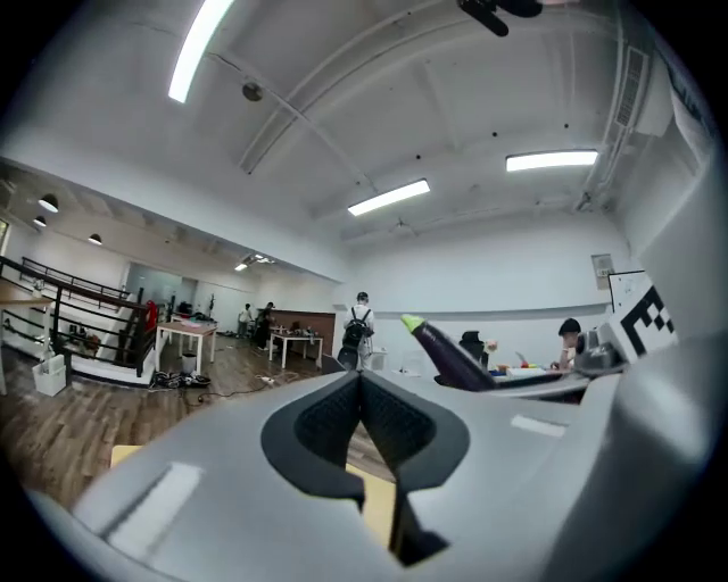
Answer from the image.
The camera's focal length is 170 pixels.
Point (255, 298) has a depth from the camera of 6046 mm.
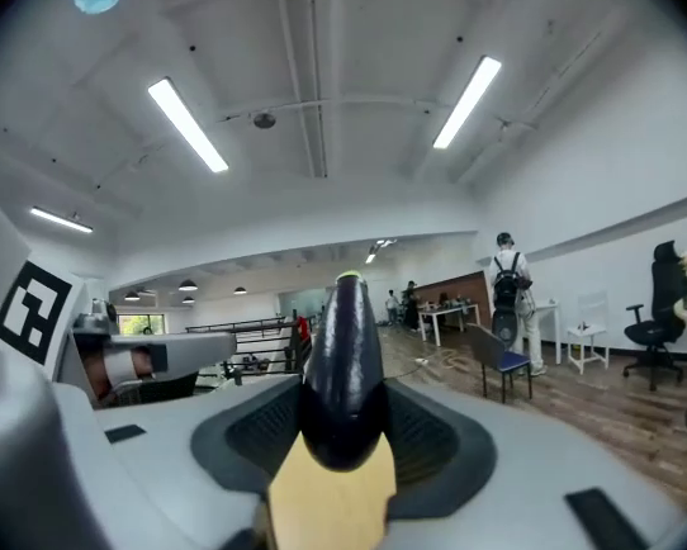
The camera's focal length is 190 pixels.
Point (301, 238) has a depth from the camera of 3089 mm.
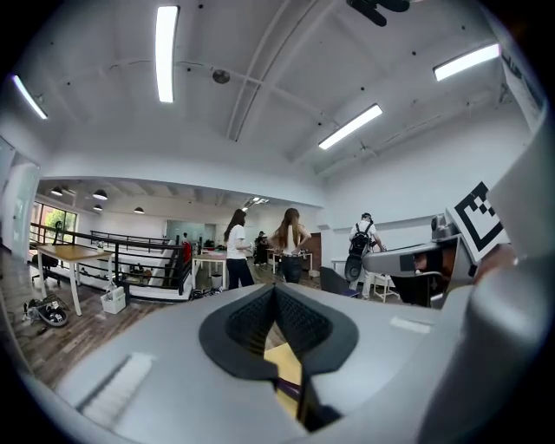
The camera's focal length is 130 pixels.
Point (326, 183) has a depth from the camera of 4006 mm.
